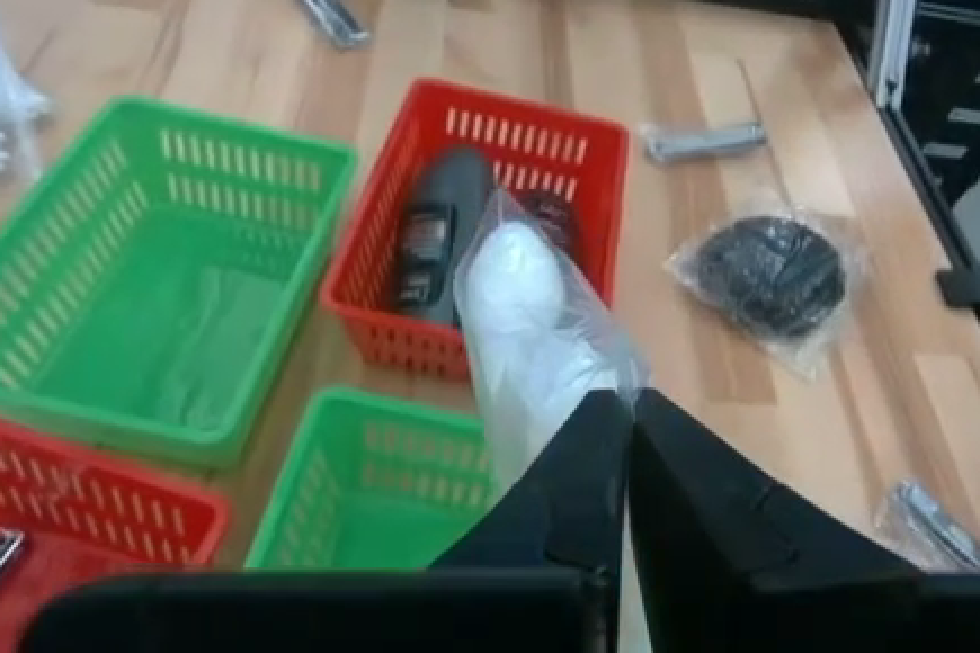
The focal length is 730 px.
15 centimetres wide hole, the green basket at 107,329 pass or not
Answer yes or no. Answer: yes
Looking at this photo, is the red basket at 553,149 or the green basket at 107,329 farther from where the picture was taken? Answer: the red basket
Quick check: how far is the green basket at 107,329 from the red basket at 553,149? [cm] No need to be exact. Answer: approx. 23 centimetres
